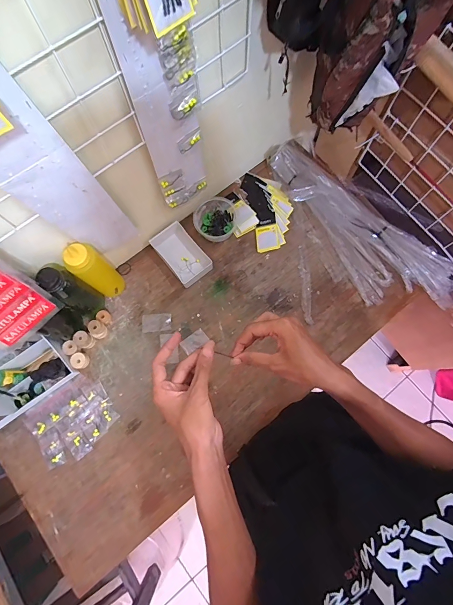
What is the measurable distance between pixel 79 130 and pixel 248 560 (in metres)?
0.565

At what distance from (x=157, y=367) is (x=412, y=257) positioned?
60.4 cm

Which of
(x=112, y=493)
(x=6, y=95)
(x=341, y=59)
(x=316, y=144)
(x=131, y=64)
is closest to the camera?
(x=6, y=95)

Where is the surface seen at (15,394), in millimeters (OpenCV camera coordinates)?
(-438, 191, 663)

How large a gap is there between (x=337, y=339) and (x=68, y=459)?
62.0cm

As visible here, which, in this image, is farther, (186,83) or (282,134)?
(282,134)

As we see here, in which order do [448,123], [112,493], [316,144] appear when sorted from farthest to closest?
[316,144] → [112,493] → [448,123]

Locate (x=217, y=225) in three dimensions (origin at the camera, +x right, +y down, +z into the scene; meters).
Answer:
(-0.021, -0.180, 0.748)

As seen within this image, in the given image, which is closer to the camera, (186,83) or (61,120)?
(61,120)

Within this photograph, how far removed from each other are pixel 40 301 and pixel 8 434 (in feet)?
1.088

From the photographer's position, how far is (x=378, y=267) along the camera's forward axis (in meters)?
0.724

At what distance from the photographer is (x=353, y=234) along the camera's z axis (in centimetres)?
73.9

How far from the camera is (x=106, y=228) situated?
1.926 feet

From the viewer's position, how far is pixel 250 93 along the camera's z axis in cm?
59.3

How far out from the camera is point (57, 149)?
1.330ft

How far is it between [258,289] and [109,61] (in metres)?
0.488

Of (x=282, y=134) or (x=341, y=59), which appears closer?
(x=341, y=59)

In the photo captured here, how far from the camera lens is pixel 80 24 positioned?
33.3 cm

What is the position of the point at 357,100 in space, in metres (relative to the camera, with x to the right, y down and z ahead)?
(0.210, -0.324, 0.514)

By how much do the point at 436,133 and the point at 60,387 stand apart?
0.905 meters

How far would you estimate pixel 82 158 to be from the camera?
1.494ft

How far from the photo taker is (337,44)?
0.460 m

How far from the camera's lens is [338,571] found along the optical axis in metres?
0.287
